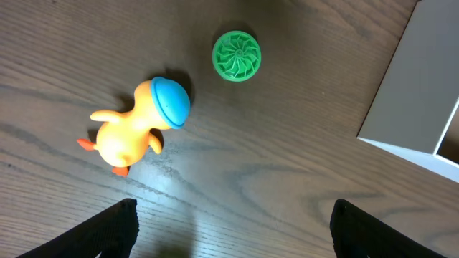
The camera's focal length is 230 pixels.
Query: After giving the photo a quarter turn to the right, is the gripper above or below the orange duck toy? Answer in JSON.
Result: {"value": "below"}
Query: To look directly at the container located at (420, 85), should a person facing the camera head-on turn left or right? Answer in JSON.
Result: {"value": "left"}
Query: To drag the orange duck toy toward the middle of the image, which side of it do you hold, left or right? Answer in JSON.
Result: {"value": "right"}
